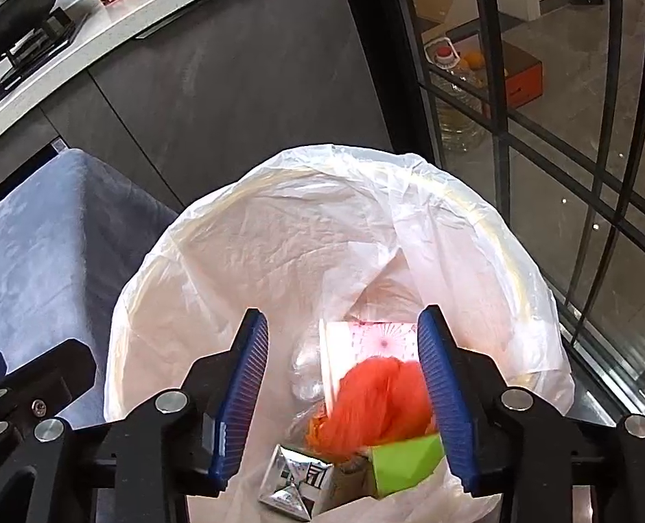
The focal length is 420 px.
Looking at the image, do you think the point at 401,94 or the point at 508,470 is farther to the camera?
the point at 401,94

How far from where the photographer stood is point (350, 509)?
0.167 m

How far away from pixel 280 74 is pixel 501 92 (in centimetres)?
43.8

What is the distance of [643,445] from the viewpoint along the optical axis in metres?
0.057

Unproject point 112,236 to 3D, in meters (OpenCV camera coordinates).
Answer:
(-0.221, -0.021, 0.410)

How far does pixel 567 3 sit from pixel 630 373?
66.9 cm

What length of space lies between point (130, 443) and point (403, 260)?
10.57 inches

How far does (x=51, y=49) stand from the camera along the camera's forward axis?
2.324 ft

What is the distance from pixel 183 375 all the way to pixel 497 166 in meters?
0.665

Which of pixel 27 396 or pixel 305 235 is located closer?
pixel 27 396

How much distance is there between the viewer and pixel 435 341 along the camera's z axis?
0.104m

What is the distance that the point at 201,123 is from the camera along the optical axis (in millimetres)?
795

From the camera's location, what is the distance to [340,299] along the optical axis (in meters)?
0.390

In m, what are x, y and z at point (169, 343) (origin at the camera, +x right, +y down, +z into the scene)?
(-0.107, 0.059, 0.282)

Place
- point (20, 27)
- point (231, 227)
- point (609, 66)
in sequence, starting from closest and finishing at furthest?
point (231, 227), point (609, 66), point (20, 27)

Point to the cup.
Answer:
(374, 345)

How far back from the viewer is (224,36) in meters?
0.693

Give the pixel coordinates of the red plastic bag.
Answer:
(378,403)

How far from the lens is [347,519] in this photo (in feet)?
0.526
